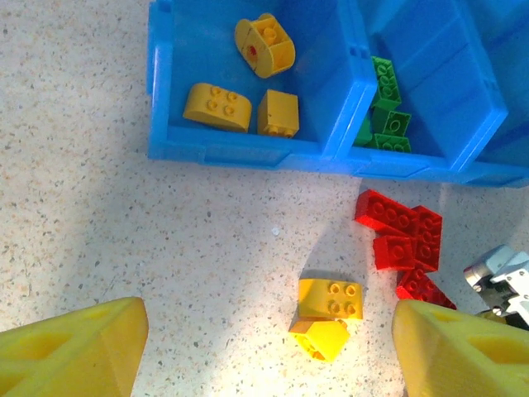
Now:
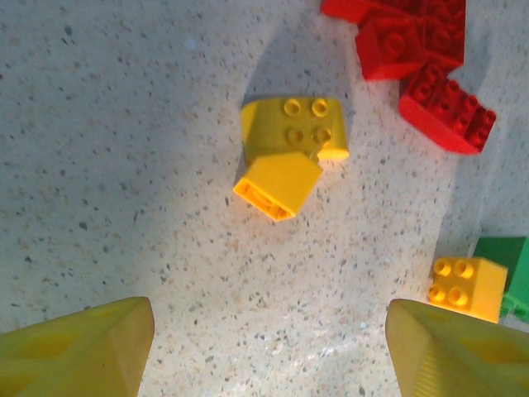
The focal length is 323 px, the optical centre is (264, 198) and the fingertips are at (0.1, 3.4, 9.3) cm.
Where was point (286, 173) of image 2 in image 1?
[329, 334]
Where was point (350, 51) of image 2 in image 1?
[369, 246]
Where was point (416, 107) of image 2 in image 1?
[407, 295]
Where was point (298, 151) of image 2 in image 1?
[336, 319]
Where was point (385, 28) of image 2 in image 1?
[392, 241]
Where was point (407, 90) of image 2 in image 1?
[402, 282]
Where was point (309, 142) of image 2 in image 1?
[342, 313]
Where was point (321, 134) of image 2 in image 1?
[350, 308]
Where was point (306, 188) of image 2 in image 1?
[338, 344]
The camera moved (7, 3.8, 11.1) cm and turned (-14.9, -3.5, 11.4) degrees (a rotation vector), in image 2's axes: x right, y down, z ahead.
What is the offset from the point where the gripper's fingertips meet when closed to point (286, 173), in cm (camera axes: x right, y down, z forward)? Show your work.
Same point in image 1: (329, 334)
Lens distortion: small
With the camera's turn undone = (329, 334) rotated by (14.9, 3.5, -11.4) degrees = (361, 229)
Shift in x = 361 - 286 = 75 px
Pixels from centre = 361 - 264 = 97 px
Depth = (focal length * move right - pixels from centre * move ahead) / shift = (323 * 7 - 97 * 11.1) / 75 = (2261 - 1076.7) / 75 = 1184.3 / 75 = 15.8 cm
Right of the camera = (x - centre x) * depth / focal length = (286 - 264) * 15.8 / 323 = 1.1 cm
Down from the camera = (y - centre y) * depth / focal length = (173 - 198) * 15.8 / 323 = -1.2 cm
Offset = (right, down, depth) - fingertips = (1.1, -1.2, 15.8) - (0.1, 3.4, 9.3) = (1.0, -4.6, 6.5) cm
Is that point where the fingertips would close? no
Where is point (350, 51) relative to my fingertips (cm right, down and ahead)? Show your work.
Same point in image 1: (369, 246)
Lens distortion: small
With the camera's turn undone = (369, 246) rotated by (14.9, 3.5, -11.4) degrees = (391, 138)
Shift in y = 138 - 51 = 87 px
Pixels from centre = 138 - 198 = -60 px
Depth = (focal length * move down - pixels from centre * move ahead) / shift = (323 * 3.8 - (-60) * 11.1) / 87 = (1227.4 - (-666)) / 87 = 1893.4 / 87 = 21.8 cm
Right of the camera = (x - centre x) * depth / focal length = (350 - 264) * 21.8 / 323 = 5.8 cm
Down from the camera = (y - centre y) * depth / focal length = (51 - 198) * 21.8 / 323 = -9.9 cm
Offset = (right, down, depth) - fingertips = (5.8, -9.9, 21.8) - (0.1, 3.4, 9.3) = (5.7, -13.3, 12.5) cm
Is that point where the fingertips would close? no
